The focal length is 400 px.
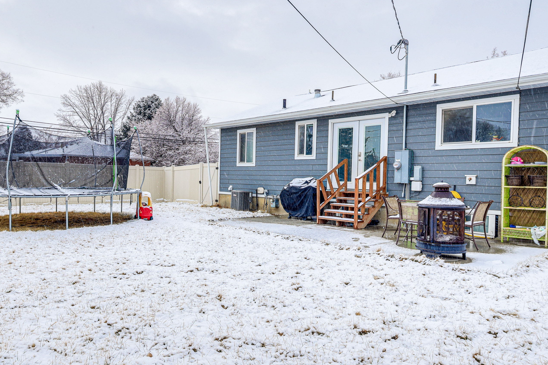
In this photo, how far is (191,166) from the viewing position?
51.5 feet

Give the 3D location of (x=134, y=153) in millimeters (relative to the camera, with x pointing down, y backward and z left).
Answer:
(-2235, -31123, 10939)

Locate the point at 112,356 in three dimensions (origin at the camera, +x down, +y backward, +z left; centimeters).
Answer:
(106, -231, 99)

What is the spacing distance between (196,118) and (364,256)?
82.8 ft

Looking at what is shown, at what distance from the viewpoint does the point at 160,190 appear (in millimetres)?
17390

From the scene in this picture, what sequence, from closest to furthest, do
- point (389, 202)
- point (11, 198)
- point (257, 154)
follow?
point (389, 202)
point (11, 198)
point (257, 154)

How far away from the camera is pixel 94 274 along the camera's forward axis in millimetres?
4179

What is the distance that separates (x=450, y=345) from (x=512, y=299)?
4.69 feet

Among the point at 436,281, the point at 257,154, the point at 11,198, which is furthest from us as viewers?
the point at 257,154

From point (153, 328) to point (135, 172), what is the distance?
14669mm

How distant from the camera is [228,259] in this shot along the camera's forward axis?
5.01 metres

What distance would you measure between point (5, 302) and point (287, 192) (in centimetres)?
751

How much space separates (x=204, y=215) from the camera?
10.6 meters

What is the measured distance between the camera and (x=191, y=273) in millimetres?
4290

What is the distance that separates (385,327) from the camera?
2.92 meters

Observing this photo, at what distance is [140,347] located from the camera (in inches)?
96.2

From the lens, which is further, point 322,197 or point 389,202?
point 322,197

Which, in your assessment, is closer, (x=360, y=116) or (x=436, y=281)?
(x=436, y=281)

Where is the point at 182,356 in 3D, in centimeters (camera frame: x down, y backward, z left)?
(107, -236, 57)

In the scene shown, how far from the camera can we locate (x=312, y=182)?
395 inches

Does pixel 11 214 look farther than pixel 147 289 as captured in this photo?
Yes

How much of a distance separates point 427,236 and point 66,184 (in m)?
7.64

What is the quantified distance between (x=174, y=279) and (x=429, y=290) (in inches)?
99.0
